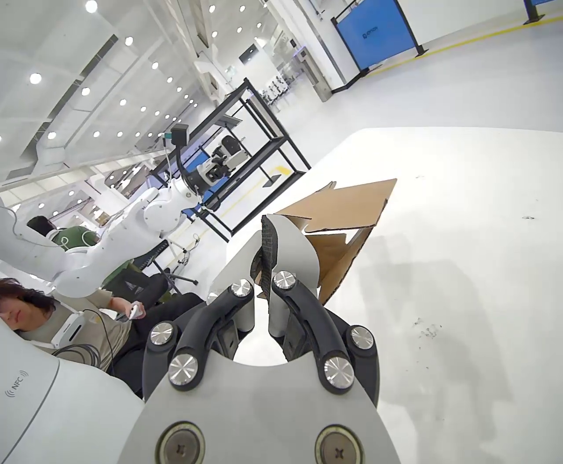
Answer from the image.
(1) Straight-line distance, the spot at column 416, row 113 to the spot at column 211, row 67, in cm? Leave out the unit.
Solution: 489.8
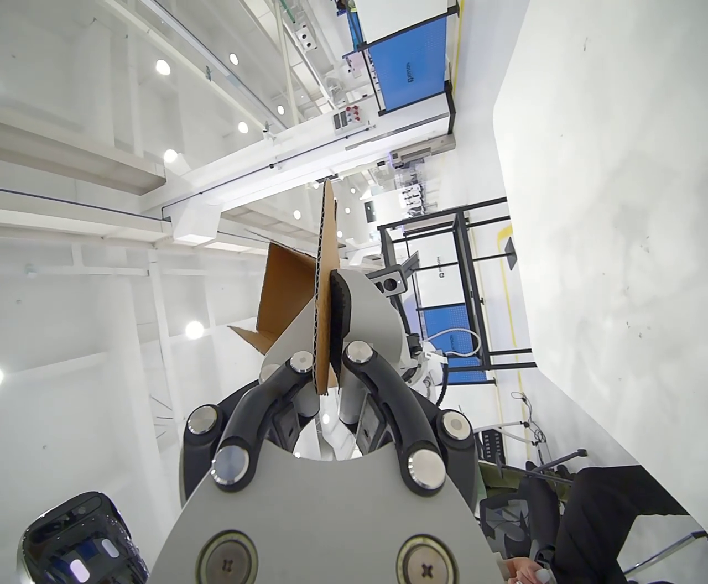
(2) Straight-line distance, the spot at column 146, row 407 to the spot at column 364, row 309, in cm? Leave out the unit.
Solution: 386.3
